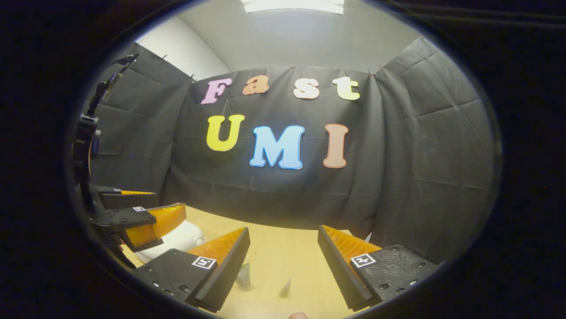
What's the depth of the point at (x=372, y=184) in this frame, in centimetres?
71.4cm

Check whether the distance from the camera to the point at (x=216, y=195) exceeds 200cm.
No

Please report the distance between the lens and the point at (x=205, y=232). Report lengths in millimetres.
504mm

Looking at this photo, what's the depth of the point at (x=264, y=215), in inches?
31.6in

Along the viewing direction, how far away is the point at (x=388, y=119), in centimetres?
67.8cm

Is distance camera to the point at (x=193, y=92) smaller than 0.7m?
No

